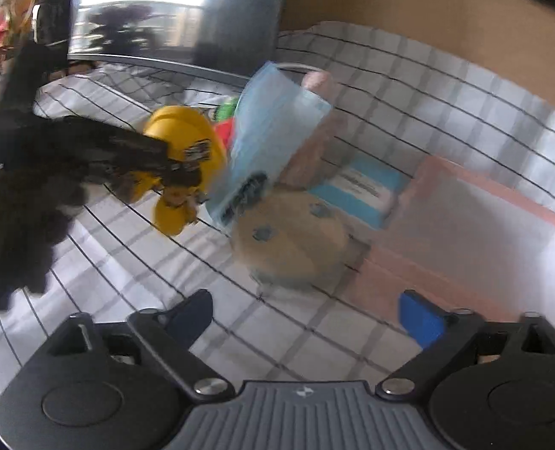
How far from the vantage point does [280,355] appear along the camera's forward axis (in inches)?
9.12

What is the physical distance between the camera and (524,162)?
0.319 metres

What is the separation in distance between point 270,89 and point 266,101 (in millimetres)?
13

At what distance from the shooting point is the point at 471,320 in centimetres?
7.9

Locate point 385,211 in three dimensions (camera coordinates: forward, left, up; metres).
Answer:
(0.316, -0.108, 0.014)

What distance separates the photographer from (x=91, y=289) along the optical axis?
266 mm

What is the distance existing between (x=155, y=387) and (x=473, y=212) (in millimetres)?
379

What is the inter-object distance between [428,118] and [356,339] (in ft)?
0.981

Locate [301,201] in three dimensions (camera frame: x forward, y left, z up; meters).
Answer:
(0.296, -0.021, 0.022)

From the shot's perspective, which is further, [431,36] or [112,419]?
[431,36]

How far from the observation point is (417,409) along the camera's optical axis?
4.8cm

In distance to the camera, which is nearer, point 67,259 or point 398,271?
point 398,271

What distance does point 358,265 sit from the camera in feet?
0.974

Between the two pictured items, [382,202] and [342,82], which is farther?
[342,82]

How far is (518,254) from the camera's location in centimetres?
30.3

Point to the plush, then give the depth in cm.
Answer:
(292, 241), 27.2 cm

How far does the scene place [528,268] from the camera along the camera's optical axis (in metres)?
0.289

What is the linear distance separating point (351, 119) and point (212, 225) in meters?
0.230
